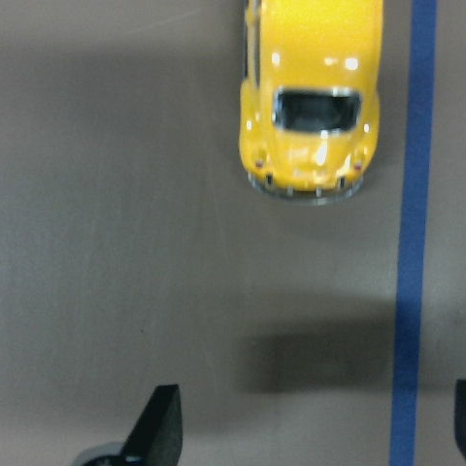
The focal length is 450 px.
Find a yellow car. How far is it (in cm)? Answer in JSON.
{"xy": [310, 104], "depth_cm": 13.5}
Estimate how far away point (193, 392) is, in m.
0.176
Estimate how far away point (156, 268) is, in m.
0.174
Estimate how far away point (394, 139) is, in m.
0.179
